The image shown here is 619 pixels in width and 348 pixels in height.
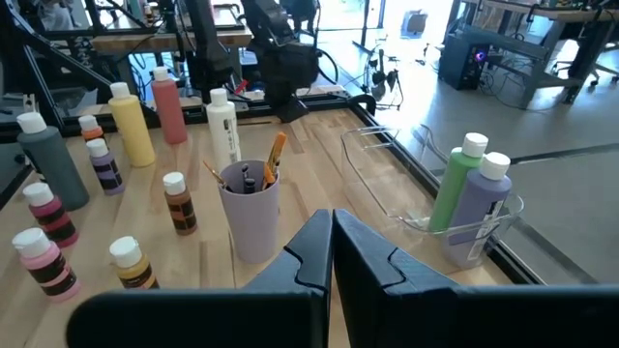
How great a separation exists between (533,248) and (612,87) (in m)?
3.053

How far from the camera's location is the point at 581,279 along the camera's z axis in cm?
139.3

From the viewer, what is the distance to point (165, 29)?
1593mm

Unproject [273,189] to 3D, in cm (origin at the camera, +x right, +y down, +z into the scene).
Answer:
(-4.1, 2.0, 38.5)

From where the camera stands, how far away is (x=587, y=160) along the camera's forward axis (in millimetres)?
2191

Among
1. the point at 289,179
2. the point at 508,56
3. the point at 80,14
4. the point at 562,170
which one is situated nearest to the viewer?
the point at 289,179

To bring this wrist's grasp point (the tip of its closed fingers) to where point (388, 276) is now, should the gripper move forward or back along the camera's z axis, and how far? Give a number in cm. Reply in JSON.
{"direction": "back", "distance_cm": 4.7}

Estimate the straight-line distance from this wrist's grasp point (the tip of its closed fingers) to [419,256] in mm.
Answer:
390

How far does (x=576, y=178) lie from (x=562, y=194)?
27.0cm

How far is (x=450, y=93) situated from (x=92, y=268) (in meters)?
3.402

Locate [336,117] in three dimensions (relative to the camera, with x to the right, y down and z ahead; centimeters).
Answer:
(7.6, -14.7, 82.5)

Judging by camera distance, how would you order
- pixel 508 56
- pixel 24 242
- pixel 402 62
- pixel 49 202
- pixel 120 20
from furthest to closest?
pixel 402 62
pixel 508 56
pixel 120 20
pixel 49 202
pixel 24 242

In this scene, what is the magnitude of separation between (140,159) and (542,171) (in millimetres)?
2398

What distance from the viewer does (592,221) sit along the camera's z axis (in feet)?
5.541

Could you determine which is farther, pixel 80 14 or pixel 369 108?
pixel 80 14

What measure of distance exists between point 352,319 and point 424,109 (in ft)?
9.923

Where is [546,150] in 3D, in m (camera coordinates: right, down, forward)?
(1.777, -0.170, 2.294)

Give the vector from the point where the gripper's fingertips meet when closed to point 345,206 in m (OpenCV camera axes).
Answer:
(0.056, 0.039, 0.431)

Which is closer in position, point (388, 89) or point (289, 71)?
point (289, 71)

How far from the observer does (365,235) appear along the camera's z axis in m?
0.083

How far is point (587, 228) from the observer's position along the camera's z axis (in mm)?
1648

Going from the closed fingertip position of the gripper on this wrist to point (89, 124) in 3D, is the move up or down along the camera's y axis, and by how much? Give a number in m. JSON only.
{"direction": "up", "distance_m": 0.101}

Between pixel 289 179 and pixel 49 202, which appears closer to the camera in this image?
pixel 49 202

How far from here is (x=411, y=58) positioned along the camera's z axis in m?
4.040

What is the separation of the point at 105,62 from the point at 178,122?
1241 millimetres

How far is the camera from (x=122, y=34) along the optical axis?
5.073ft

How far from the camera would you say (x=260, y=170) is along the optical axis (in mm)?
416
